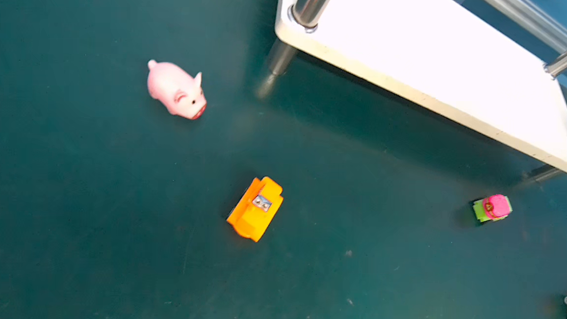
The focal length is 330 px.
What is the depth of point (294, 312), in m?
0.26
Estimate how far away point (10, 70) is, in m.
0.22
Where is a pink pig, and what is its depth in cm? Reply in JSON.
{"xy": [175, 88], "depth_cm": 25.3}
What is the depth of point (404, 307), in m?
0.31
